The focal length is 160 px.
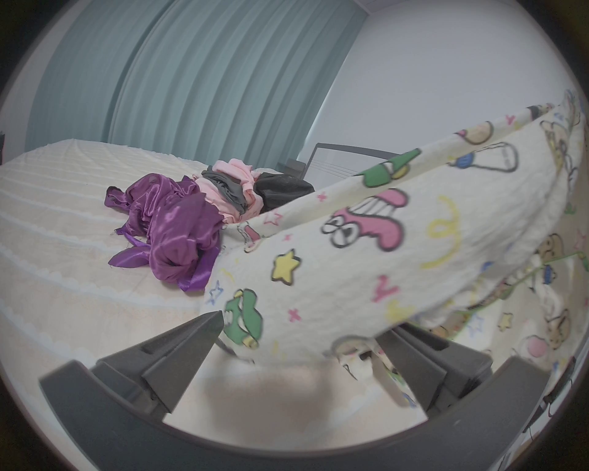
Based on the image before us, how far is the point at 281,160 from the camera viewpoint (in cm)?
153.5

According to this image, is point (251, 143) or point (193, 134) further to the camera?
point (251, 143)

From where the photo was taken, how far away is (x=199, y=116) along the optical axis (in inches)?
37.46

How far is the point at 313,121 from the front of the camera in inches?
53.74

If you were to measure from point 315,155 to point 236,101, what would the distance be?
79.5 cm

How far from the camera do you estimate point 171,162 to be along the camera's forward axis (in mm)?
645

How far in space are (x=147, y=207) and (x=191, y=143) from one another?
1.250 m

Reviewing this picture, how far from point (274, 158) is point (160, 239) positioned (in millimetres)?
1557

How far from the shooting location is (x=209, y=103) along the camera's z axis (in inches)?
36.57

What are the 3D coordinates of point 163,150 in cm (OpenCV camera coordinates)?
(-103.8, -68.1, 95.3)

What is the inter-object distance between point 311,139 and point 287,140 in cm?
24.8

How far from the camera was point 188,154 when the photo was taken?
3.487ft

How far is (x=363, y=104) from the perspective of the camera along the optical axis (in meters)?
0.852

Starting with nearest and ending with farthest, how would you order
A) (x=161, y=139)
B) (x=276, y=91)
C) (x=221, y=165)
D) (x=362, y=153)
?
(x=221, y=165) → (x=362, y=153) → (x=161, y=139) → (x=276, y=91)

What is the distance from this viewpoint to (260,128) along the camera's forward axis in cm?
124.7

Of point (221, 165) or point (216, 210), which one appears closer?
point (216, 210)

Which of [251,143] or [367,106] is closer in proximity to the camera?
[367,106]

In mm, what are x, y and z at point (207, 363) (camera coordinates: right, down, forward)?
(-78, 117, 109)

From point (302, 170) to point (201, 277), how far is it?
134.1 cm

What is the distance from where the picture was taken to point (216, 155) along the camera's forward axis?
1.166 meters

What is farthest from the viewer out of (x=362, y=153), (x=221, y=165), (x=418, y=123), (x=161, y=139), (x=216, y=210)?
(x=161, y=139)

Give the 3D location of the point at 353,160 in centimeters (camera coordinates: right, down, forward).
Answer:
(36.1, -45.0, 86.9)

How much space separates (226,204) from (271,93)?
138.9 centimetres
